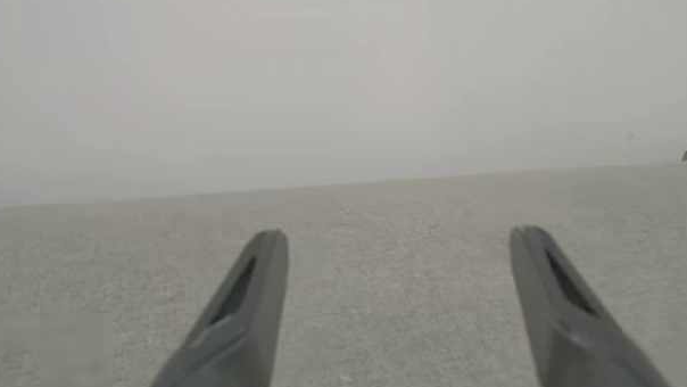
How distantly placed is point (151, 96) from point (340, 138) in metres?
0.174

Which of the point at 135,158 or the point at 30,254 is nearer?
the point at 30,254

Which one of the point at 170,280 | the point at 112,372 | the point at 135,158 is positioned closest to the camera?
the point at 112,372

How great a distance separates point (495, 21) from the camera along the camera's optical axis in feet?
1.760

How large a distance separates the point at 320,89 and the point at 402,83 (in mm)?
83

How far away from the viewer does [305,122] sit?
53.6 cm

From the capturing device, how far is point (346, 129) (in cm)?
55.2

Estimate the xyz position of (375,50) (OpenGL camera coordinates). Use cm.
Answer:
(3.0, 13.6, -52.0)

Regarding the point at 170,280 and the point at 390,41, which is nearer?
the point at 170,280

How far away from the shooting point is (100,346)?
0.251 meters

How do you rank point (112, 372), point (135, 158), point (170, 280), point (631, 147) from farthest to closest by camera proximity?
point (631, 147), point (135, 158), point (170, 280), point (112, 372)

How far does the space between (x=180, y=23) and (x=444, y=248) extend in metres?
0.294

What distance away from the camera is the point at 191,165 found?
0.528 m

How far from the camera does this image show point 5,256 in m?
0.310

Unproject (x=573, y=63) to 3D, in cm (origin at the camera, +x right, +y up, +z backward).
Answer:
(25.3, 14.5, -58.8)

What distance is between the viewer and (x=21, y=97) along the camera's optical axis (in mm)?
462

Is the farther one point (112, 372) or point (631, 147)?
point (631, 147)

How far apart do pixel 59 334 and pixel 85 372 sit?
0.029 meters

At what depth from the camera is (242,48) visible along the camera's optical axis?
1.597ft

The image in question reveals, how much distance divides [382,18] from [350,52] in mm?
43

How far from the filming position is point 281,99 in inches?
20.41

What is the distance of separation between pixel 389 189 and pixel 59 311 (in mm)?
201

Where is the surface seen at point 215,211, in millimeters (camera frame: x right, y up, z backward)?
(-77, -9, -353)
